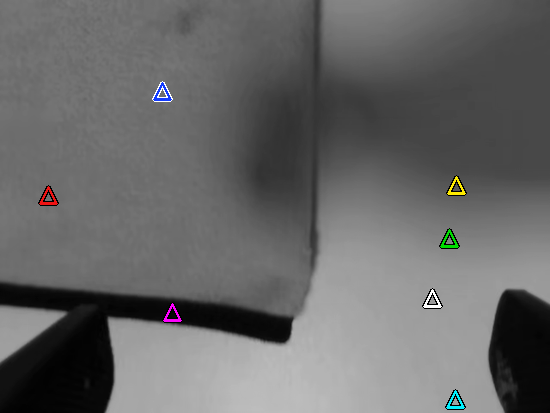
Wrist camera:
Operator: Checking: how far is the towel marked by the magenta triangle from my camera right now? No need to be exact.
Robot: Relative to the camera, the towel marked by the magenta triangle sits at a depth of 20cm.
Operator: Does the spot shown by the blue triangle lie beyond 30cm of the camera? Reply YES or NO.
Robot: NO
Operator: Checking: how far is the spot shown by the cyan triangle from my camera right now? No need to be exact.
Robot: The camera's distance to the spot shown by the cyan triangle comes out to 18cm.
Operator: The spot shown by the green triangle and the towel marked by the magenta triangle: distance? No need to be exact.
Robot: The straight-line distance between the spot shown by the green triangle and the towel marked by the magenta triangle is 11cm.
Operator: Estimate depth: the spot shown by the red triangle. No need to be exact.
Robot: The camera is separated from the spot shown by the red triangle by 20cm.
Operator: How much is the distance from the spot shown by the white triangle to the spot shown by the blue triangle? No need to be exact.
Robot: A straight line from the spot shown by the white triangle to the spot shown by the blue triangle would be 12cm long.
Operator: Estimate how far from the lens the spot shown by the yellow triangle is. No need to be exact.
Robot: The spot shown by the yellow triangle has a depth from the camera of 18cm.
